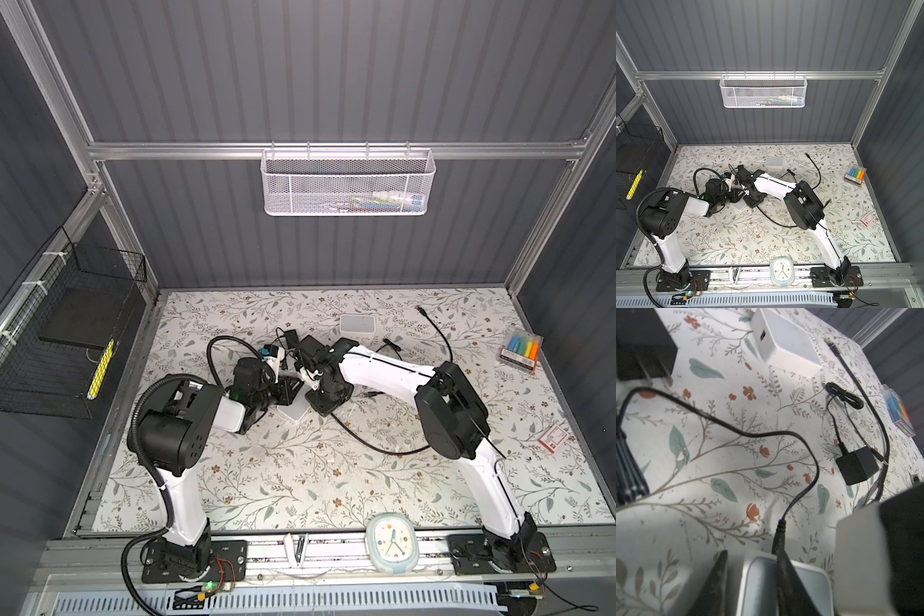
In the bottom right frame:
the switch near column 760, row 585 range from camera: 8.7 cm.
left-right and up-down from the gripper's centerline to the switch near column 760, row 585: 0.4 cm to the right, then 0.3 cm down.
